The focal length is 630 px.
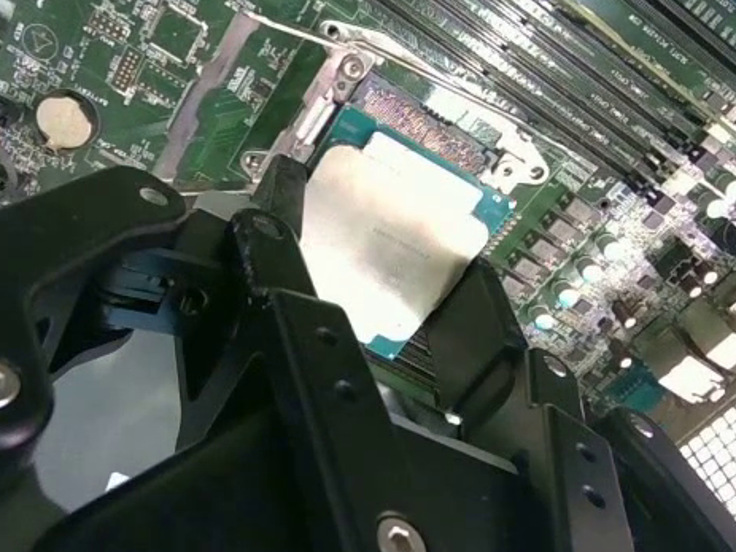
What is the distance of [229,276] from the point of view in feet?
0.340

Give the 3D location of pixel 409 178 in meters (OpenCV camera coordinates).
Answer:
(0.009, -0.021, 0.136)

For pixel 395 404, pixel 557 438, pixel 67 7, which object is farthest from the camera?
pixel 395 404

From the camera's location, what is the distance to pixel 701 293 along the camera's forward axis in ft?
0.907

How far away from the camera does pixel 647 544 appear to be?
3.98 inches

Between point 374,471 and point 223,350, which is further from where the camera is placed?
point 223,350

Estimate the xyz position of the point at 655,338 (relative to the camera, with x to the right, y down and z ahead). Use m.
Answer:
(0.126, 0.027, 0.282)

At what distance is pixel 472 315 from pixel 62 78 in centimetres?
17.7

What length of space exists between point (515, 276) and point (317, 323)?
0.635 ft

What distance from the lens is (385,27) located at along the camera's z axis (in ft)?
0.713

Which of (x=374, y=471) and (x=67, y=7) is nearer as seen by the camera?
(x=374, y=471)

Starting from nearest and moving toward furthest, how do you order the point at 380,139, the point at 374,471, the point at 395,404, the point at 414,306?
the point at 374,471, the point at 380,139, the point at 414,306, the point at 395,404

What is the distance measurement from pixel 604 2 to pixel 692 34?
3.1 cm

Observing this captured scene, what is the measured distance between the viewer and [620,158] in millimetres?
243

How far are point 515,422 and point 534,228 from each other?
0.537ft

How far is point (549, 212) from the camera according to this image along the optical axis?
256mm

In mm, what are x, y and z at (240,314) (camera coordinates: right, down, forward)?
(-19, 6, 96)

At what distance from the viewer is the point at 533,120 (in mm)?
236

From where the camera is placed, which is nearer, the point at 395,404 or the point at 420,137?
the point at 420,137

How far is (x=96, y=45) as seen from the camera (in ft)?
0.713

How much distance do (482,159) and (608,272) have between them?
7.9 cm

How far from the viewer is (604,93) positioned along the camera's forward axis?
23.0 cm

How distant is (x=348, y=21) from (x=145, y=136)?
0.087 metres
